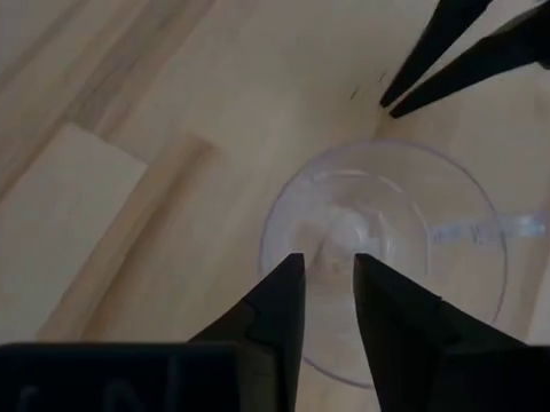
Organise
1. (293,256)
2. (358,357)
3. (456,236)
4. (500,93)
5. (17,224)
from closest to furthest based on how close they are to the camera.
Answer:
(293,256) < (17,224) < (358,357) < (456,236) < (500,93)

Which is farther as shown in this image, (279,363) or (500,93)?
(500,93)

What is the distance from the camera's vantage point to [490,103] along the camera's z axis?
23.5cm

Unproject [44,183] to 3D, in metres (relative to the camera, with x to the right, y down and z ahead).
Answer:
(-0.103, -0.010, 0.171)

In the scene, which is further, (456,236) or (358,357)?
(456,236)

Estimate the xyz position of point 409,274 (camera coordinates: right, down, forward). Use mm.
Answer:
(76, 38, 203)

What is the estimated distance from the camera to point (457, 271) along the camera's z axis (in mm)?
210

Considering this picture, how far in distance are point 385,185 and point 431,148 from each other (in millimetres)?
41

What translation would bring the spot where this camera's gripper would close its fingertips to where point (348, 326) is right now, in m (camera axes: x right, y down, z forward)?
(0.022, 0.043, 0.082)

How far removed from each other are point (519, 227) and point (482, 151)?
53 mm

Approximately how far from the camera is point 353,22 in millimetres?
222

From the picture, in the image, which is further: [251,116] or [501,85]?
[501,85]

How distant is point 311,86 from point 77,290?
15.5 cm

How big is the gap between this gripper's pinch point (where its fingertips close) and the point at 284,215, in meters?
0.087

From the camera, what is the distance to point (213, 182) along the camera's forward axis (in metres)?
0.188

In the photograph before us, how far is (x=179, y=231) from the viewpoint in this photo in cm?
18.0

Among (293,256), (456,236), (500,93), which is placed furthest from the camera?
(500,93)

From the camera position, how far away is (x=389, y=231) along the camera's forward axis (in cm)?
20.4

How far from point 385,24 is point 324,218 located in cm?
13.0

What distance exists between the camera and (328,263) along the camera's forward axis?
0.635ft

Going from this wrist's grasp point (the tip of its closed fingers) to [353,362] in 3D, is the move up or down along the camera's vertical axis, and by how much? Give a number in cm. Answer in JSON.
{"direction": "down", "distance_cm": 6.1}

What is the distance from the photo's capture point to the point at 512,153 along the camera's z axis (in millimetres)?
233

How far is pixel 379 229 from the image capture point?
8.01 inches

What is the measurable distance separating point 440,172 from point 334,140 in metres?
0.070

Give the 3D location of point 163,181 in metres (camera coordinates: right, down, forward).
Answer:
(-0.053, -0.012, 0.182)

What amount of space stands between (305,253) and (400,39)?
14.8cm

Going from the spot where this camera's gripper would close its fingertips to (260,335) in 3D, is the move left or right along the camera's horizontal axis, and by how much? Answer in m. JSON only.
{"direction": "left", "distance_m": 0.019}
